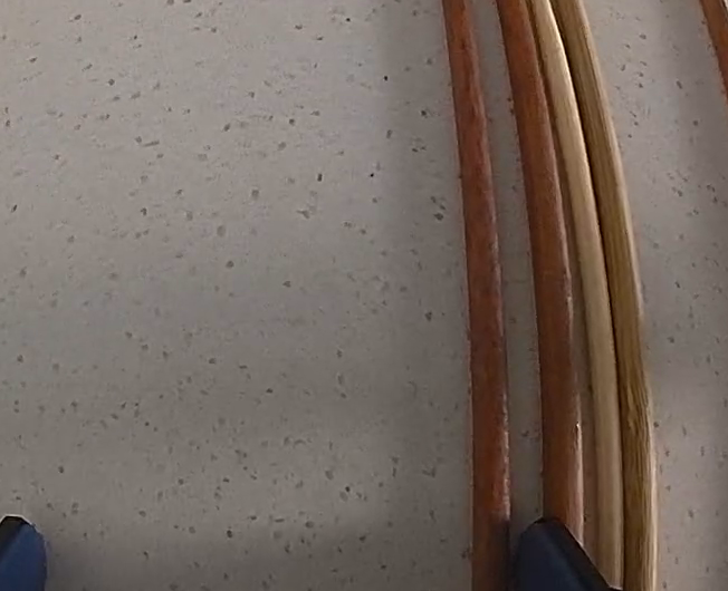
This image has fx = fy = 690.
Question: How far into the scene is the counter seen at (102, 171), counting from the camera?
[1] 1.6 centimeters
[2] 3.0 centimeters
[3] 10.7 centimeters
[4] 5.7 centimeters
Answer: 3

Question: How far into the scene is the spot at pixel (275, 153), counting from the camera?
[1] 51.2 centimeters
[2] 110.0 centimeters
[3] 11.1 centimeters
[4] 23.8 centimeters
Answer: 3

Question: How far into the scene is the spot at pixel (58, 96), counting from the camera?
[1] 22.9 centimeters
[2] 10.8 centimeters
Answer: 2

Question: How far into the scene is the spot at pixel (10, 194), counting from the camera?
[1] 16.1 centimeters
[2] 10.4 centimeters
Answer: 2

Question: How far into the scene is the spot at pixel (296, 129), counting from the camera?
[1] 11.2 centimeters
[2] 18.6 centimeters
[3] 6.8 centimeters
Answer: 1

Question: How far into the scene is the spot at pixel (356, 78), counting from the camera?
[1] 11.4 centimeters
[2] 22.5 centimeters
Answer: 1

